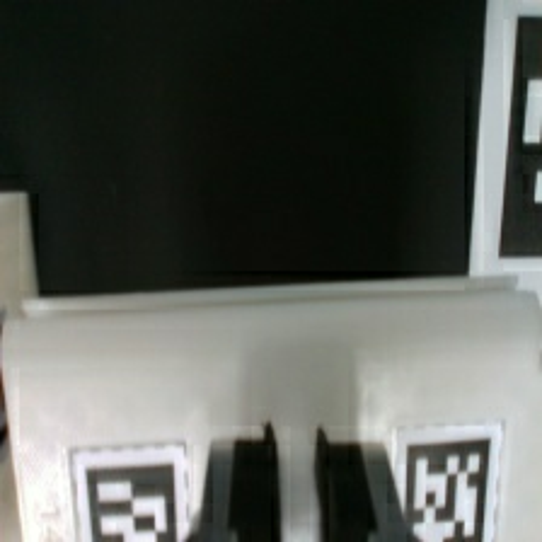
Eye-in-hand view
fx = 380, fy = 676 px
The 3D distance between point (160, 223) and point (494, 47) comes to twelve centimetres.
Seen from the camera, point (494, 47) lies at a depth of thirteen centimetres.
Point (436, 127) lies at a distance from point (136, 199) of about eleven centimetres.
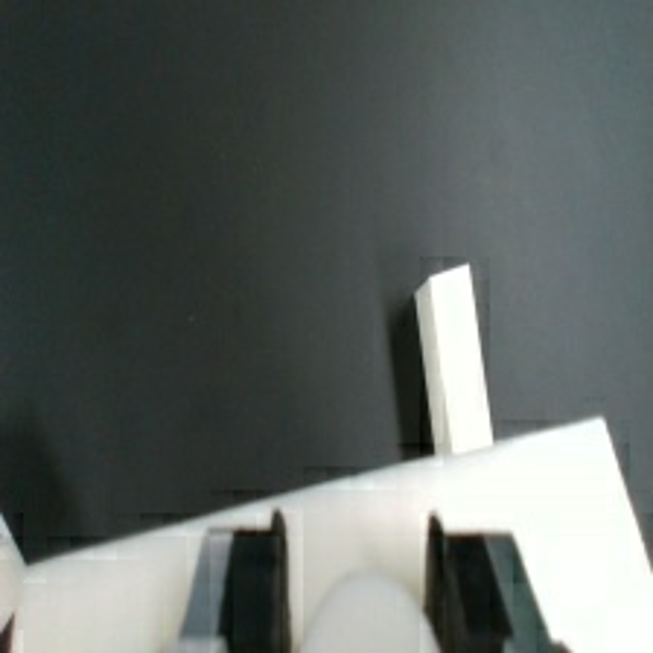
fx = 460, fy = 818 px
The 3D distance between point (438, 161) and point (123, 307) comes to eighteen centimetres.
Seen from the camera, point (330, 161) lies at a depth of twenty-six centimetres.
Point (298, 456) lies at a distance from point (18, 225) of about sixteen centimetres.
